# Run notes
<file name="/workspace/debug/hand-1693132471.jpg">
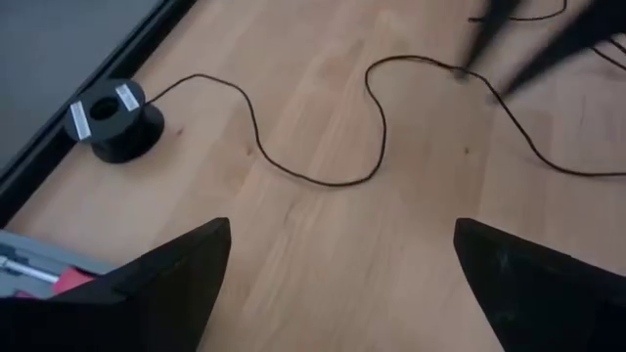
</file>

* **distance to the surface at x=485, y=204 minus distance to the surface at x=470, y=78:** -57mm
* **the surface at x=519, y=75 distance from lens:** 174mm
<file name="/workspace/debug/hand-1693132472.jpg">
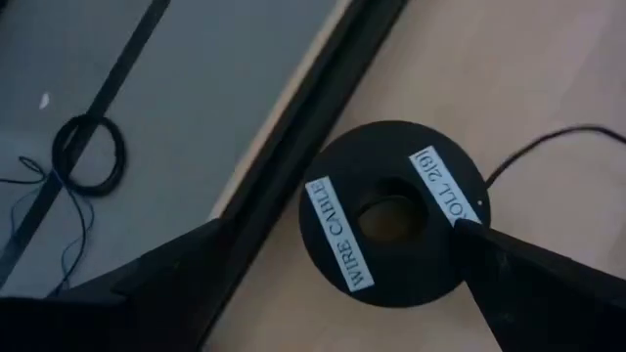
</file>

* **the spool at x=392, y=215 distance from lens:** 123mm
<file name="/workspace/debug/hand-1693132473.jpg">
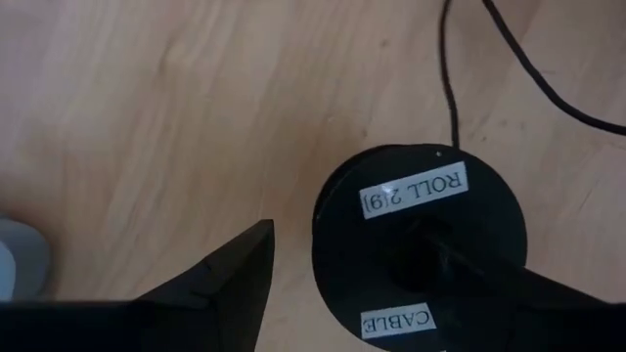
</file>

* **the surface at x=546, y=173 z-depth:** 130mm
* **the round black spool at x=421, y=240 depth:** 94mm
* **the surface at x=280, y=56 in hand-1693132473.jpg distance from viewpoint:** 125mm
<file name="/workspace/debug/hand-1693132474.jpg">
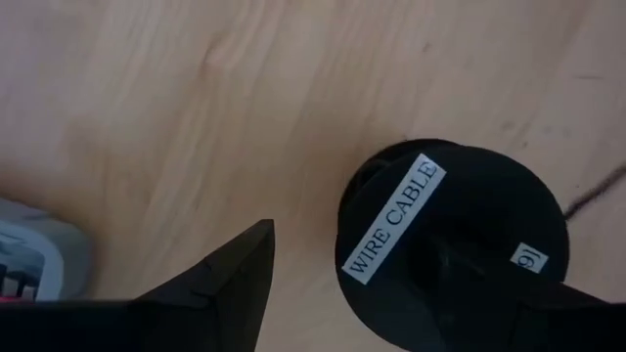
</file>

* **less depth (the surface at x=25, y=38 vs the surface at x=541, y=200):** The surface at x=541, y=200
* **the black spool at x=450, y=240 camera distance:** 87mm
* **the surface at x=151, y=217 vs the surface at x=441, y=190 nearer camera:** The surface at x=441, y=190
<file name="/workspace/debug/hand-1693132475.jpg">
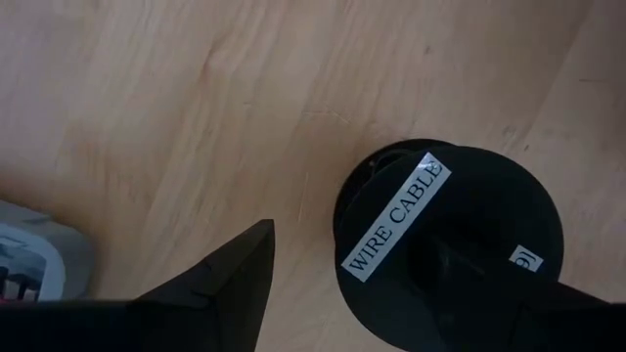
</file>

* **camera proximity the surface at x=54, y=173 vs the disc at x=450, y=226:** The disc at x=450, y=226
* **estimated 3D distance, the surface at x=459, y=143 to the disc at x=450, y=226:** 47mm
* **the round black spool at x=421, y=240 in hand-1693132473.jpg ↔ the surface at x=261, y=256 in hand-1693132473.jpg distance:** 47mm
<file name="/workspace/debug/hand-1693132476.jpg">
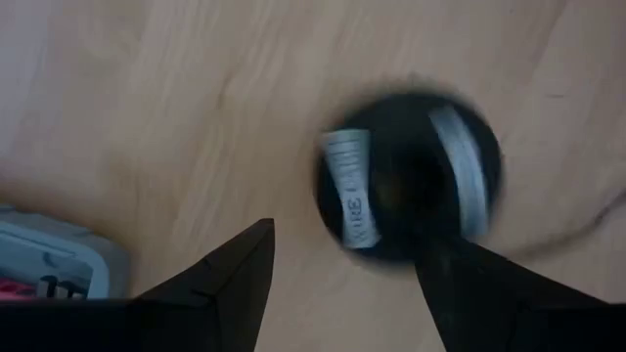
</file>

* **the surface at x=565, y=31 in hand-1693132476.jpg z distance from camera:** 140mm
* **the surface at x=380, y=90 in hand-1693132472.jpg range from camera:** 155mm
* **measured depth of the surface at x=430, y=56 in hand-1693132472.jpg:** 152mm
